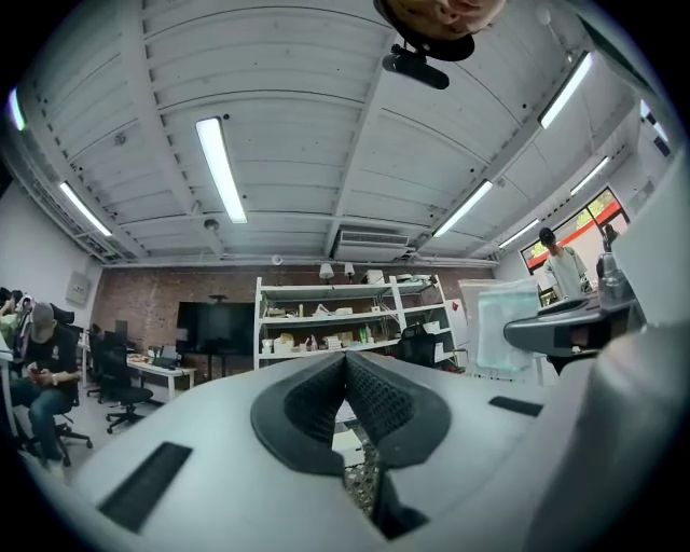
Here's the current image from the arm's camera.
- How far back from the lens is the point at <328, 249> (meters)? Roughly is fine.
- 3.0 m.
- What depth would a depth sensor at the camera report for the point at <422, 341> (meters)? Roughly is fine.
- 1.9 m.
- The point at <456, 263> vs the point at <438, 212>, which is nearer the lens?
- The point at <438, 212>.
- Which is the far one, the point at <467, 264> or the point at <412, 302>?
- The point at <467, 264>.
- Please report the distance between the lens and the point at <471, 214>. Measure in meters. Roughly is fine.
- 2.6 m.
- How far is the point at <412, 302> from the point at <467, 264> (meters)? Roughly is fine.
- 2.3 m.
